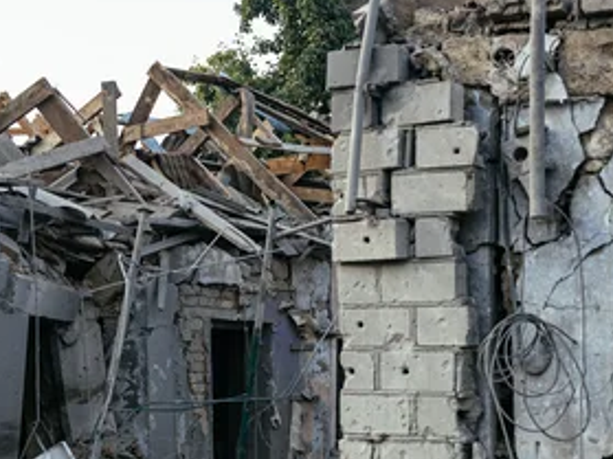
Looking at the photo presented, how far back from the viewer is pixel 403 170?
5341 mm

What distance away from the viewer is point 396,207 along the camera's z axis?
5.34m

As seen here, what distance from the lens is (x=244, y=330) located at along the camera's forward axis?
43.1 feet

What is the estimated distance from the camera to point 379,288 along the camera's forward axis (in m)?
5.40

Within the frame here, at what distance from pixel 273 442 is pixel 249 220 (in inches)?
90.2

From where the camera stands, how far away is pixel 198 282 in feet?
39.8

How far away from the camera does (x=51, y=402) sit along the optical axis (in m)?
11.0

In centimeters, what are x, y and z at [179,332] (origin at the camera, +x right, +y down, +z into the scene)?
(-117, 95, 1186)

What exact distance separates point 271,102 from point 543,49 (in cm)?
1016

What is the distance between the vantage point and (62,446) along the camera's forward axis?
10.3 meters

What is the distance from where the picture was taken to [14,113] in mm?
11748

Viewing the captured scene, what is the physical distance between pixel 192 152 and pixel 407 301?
8401mm

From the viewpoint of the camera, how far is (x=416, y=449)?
5.29 meters

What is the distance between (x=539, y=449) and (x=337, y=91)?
1.71 metres

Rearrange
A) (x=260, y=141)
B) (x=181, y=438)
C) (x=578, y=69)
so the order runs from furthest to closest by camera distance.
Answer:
1. (x=260, y=141)
2. (x=181, y=438)
3. (x=578, y=69)

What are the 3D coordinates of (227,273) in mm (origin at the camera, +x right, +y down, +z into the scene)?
(-764, 425, 12523)

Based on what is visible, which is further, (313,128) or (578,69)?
(313,128)

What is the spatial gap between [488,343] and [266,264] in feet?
25.1

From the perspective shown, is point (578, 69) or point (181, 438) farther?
point (181, 438)

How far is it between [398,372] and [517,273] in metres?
0.62

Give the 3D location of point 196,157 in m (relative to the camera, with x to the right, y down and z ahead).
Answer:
(-1.16, -0.76, 13.77)

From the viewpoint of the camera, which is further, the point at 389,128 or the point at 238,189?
the point at 238,189

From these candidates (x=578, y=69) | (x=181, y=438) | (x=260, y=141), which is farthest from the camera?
(x=260, y=141)
